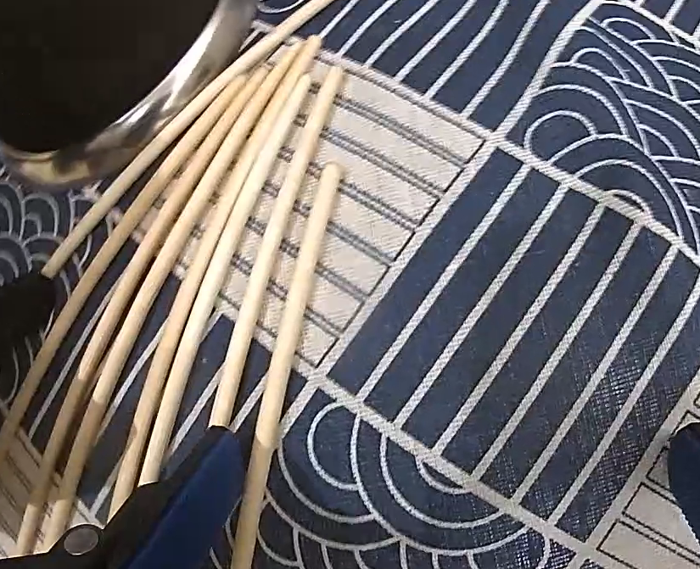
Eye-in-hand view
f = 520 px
* **more distant of point (119,141) / point (478,346):** point (119,141)
* **more distant of point (616,441) / point (288,358):** point (288,358)
* **est. distance point (616,441) to point (479,532):** 3.8 centimeters
* **depth at point (479,532):** 10.7 centimeters
* **camera depth of point (450,522):** 10.9 centimeters
* **straight-line distance point (622,493) to point (450,522):** 4.1 centimeters
* **measured depth of point (622,493):** 10.2 centimeters
